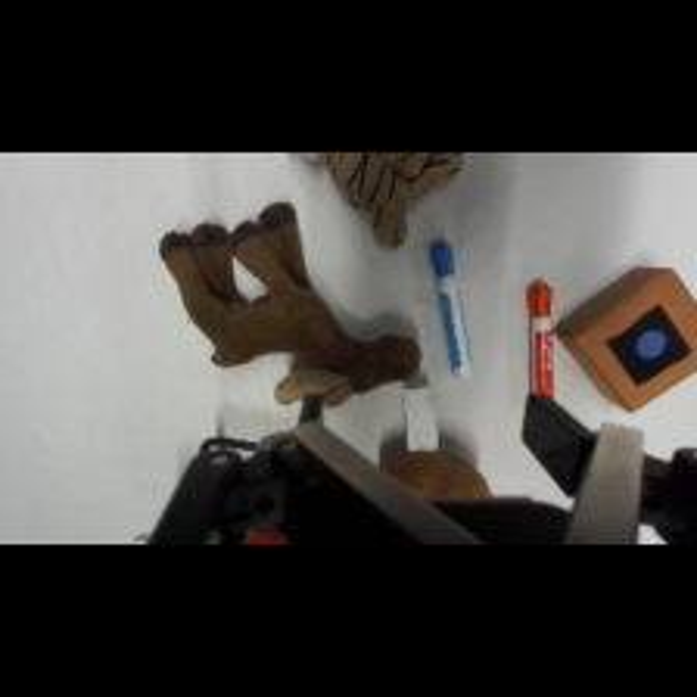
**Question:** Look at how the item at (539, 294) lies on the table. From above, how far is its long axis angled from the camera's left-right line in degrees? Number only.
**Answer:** 84

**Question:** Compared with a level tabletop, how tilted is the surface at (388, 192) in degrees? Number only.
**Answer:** 41

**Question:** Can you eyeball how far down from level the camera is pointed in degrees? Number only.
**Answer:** 77

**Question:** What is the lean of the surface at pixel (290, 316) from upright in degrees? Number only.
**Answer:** 83

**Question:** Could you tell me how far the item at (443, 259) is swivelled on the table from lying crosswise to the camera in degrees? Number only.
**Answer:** 77

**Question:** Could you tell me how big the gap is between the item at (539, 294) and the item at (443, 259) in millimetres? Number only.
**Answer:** 50

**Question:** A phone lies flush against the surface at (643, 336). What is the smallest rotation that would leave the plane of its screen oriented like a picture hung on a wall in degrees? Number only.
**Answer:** 89

